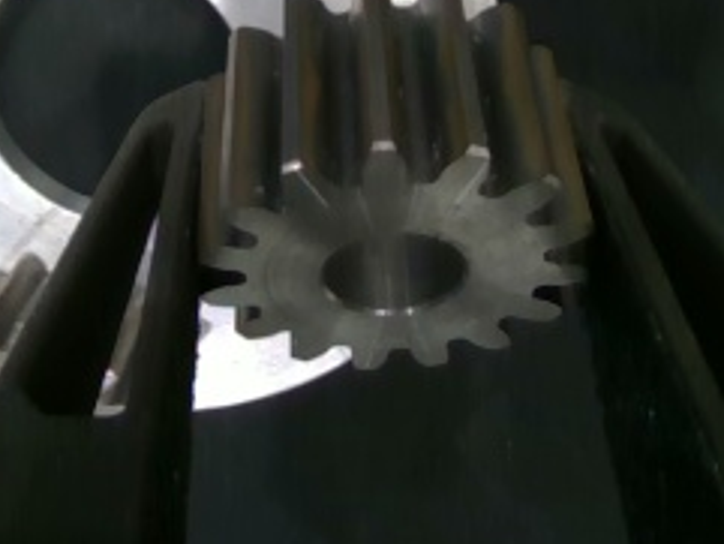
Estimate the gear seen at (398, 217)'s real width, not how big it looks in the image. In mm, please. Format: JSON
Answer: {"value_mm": 37}
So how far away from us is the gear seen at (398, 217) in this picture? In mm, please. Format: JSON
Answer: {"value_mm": 97}
